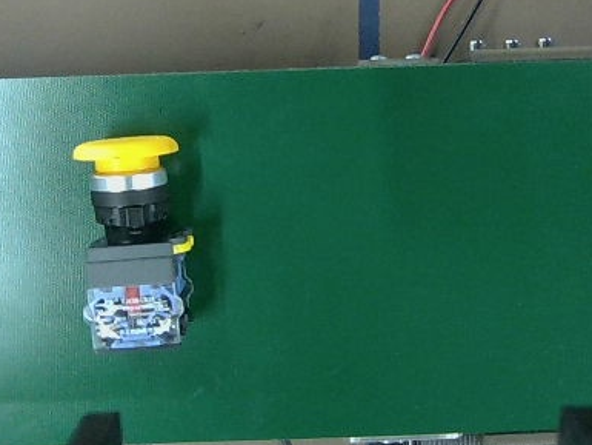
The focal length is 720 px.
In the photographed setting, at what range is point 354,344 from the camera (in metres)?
0.298

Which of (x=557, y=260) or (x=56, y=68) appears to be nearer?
(x=557, y=260)

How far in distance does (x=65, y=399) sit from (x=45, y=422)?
0.48 inches

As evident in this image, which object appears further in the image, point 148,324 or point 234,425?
point 234,425

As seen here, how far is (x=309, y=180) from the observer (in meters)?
0.293

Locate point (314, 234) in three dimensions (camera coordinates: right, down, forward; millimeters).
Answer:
(8, 5, 294)

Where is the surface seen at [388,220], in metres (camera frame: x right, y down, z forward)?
(0.038, -0.001, 0.295)

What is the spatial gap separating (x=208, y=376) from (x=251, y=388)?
0.018m

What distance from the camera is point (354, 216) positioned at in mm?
294

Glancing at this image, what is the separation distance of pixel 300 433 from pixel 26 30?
0.233 m

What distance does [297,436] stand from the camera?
299mm

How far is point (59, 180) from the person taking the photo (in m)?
0.290

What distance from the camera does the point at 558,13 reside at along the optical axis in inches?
13.99

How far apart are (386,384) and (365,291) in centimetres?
3.9

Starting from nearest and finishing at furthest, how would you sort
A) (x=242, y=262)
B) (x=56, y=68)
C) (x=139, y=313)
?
1. (x=139, y=313)
2. (x=242, y=262)
3. (x=56, y=68)

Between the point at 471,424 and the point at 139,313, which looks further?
the point at 471,424

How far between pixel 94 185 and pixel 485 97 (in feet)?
0.522

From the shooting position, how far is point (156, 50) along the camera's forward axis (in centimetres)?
35.3

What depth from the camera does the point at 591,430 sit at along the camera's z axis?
0.447 ft

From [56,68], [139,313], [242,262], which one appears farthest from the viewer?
[56,68]

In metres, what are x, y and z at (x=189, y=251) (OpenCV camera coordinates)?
(-0.043, 0.012, 0.294)

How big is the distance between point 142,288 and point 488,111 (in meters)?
0.154

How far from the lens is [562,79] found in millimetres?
290
